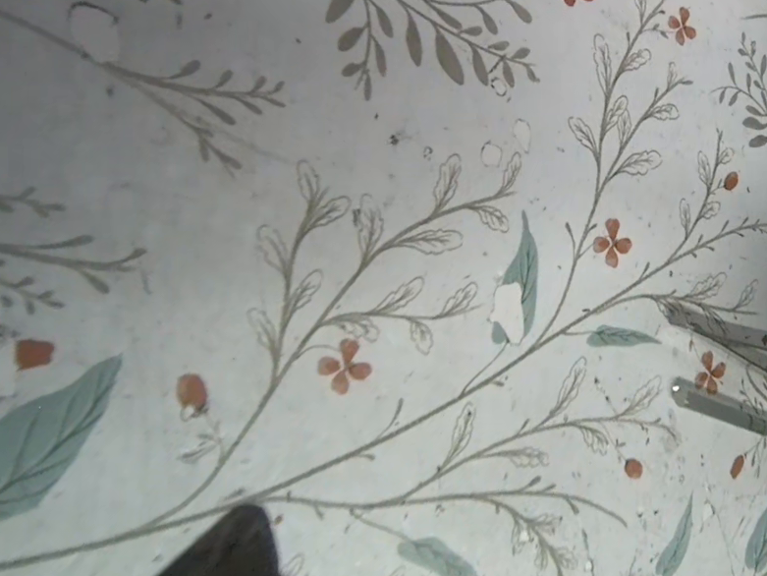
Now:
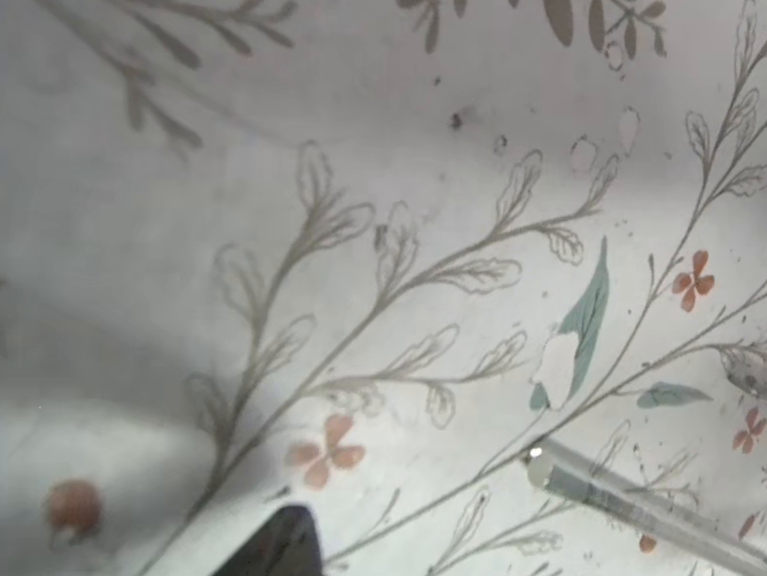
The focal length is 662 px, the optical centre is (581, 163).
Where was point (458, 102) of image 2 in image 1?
[392, 128]
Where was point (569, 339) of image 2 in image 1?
[512, 288]
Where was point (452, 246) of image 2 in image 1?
[407, 221]
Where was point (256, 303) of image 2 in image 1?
[284, 261]
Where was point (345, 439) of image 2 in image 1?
[356, 358]
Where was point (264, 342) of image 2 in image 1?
[292, 287]
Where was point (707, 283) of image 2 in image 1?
[625, 244]
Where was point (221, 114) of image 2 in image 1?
[249, 148]
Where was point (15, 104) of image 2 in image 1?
[145, 153]
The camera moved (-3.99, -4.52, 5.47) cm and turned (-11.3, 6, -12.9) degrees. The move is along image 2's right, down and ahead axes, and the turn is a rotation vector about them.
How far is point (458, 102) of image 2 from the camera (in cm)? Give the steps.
Same point in image 1: (392, 128)
Lens distortion: small
With the camera's turn undone = (392, 128) rotated by (11.3, -6, 12.9) degrees = (335, -62)
Parallax in y = -62 - 102 = -164 px
Pixels from centre = -62 - 163 = -225 px
Depth = (focal length · move down - pixels from centre · move ahead) / parallax = (662 · (-4.52) - (-225) · 5.47) / (-164) = (-2992.24 - (-1230.75)) / (-164) = -1761.49 / (-164) = 10.7 cm
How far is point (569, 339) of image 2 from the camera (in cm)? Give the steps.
Same point in image 1: (512, 288)
Lens distortion: small, but non-square pixels can throw off triangulation
Depth by eye ≈ 13.6 cm
